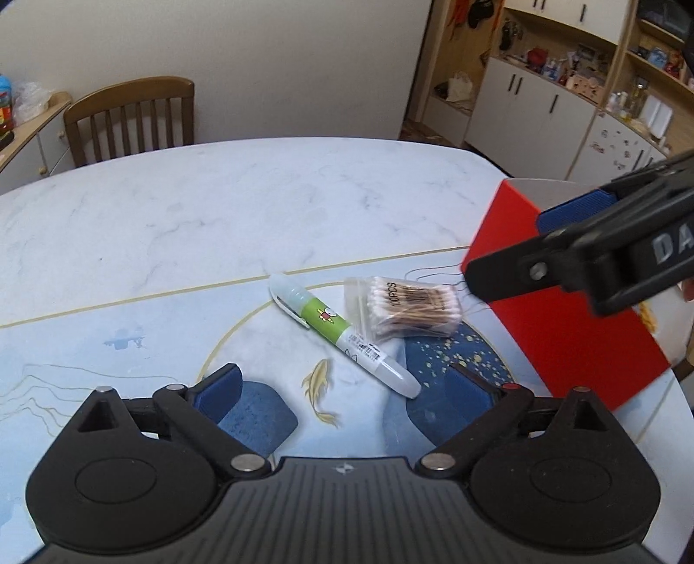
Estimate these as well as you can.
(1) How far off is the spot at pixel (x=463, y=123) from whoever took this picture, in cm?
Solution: 235.7 centimeters
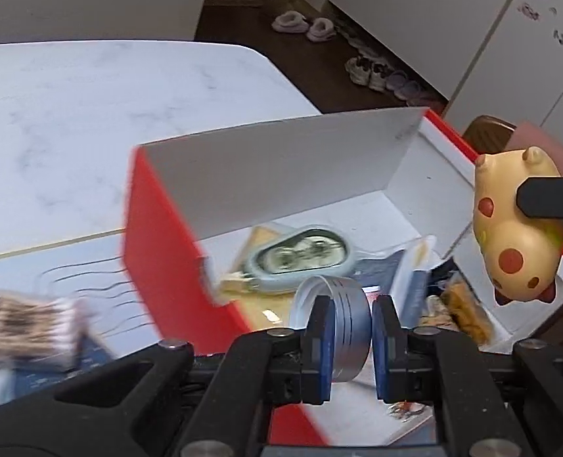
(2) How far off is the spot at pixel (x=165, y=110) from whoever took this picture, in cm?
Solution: 48.6 centimeters
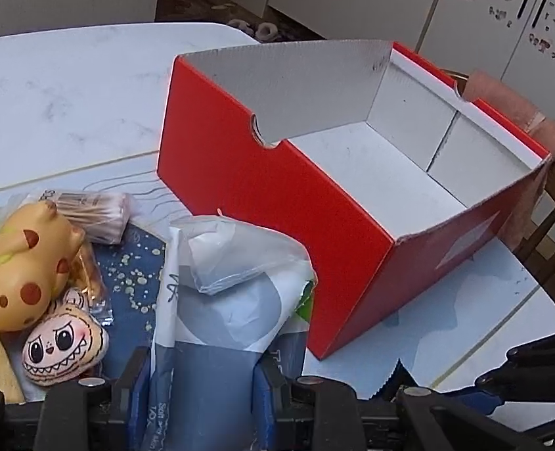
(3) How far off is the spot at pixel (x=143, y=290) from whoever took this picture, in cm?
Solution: 31.4 centimeters
